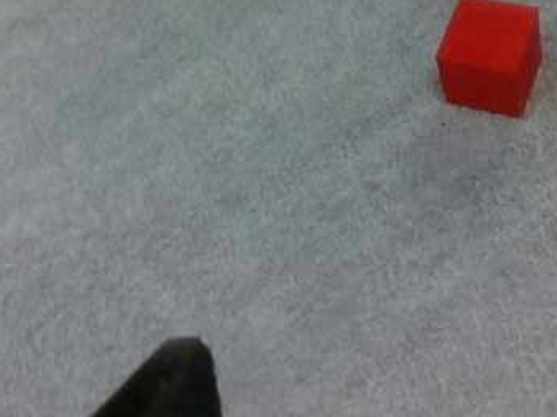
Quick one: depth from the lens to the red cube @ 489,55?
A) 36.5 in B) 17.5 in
B
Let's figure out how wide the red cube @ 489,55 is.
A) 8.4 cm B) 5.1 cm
B
